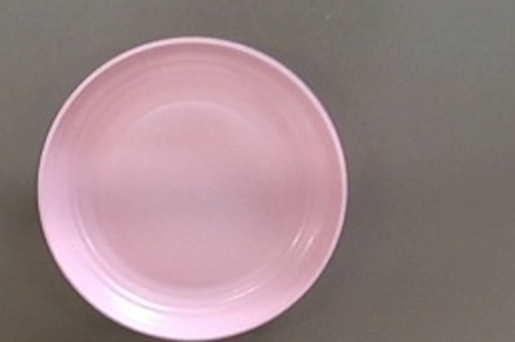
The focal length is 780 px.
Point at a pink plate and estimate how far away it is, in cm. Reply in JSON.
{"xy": [192, 178], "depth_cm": 52.2}
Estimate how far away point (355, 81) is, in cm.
50.2
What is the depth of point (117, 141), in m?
0.515
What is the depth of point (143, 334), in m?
0.559
